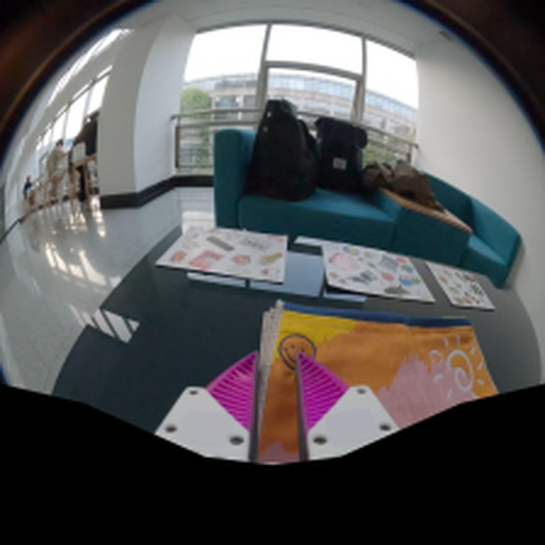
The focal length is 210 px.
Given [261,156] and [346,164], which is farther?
[346,164]

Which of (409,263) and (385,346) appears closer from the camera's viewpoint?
(385,346)

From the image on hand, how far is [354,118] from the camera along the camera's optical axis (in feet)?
6.64

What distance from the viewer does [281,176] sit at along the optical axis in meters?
0.70

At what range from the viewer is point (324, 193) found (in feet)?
3.02

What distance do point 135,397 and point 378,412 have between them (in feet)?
0.66

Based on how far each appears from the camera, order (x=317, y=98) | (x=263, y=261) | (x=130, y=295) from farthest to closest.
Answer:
(x=317, y=98)
(x=263, y=261)
(x=130, y=295)

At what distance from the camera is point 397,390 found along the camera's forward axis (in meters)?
0.16

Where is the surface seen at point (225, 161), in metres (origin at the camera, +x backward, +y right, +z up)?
(-0.655, -0.166, 0.381)

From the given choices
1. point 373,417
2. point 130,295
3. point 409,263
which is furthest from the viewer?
point 409,263

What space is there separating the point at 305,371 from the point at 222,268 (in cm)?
23.2

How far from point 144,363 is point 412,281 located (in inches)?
17.13

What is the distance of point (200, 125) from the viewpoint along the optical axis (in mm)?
2201

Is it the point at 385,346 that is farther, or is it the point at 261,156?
the point at 261,156

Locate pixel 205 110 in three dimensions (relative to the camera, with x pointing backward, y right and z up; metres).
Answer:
(-2.087, -0.889, 2.127)

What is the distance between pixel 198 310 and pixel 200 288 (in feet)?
0.14

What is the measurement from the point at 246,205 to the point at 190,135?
2.46 m

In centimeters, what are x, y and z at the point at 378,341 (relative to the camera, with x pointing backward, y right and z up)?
(-21.1, 12.0, -7.9)

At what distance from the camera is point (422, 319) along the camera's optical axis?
234 mm

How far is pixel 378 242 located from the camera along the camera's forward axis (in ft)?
2.39

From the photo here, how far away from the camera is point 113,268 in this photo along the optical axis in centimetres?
109.6

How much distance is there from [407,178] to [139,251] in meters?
1.61

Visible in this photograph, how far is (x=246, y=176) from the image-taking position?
74.5 cm
